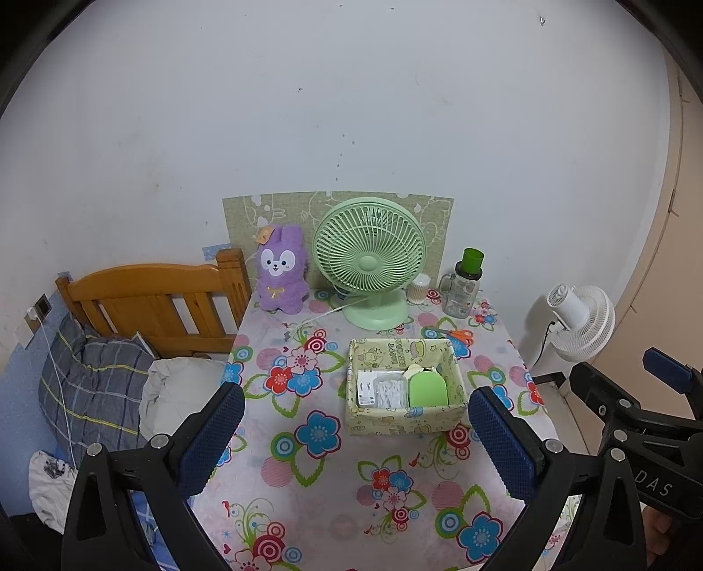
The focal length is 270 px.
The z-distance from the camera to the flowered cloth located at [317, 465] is 400 mm.
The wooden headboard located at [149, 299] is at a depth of 724 mm.
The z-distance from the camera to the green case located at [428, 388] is 468 mm.
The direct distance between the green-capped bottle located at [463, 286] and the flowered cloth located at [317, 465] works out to 522 mm.
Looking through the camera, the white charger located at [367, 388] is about 460 mm away.
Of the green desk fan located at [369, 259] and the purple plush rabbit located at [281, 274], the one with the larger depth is the purple plush rabbit.
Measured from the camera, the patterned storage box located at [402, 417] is 391 mm away.
